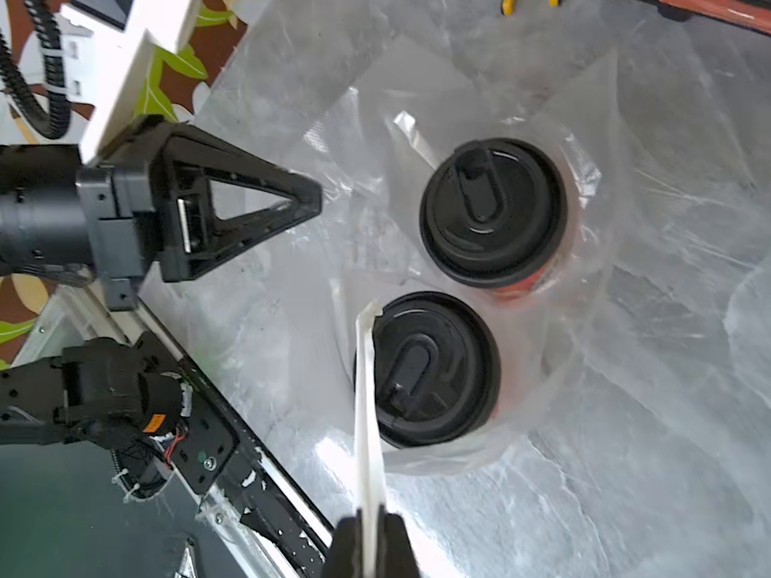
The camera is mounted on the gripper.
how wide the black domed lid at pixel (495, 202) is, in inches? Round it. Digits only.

3

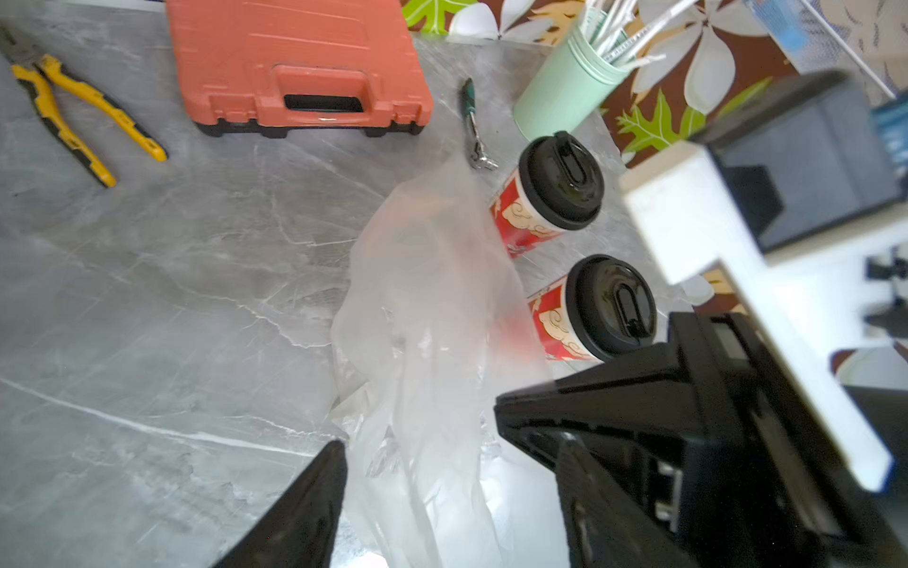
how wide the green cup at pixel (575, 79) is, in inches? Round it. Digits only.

4

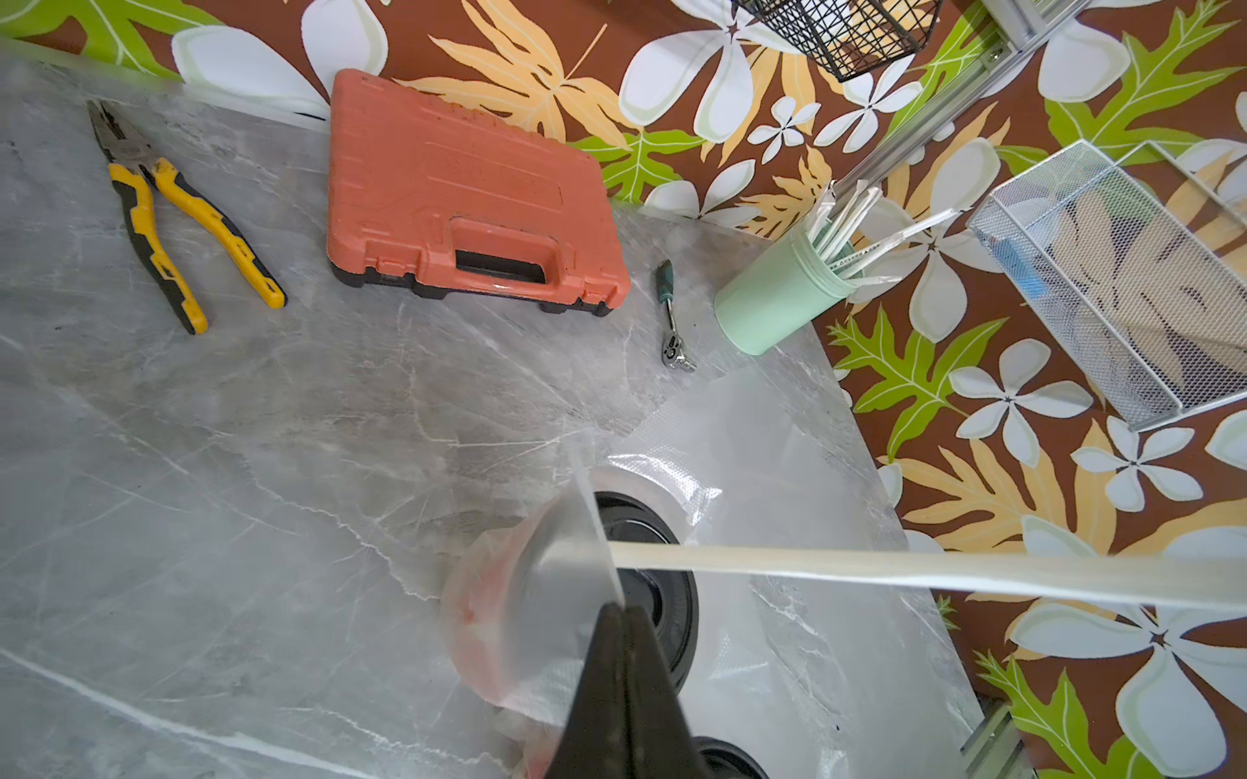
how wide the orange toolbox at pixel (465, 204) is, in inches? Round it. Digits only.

10

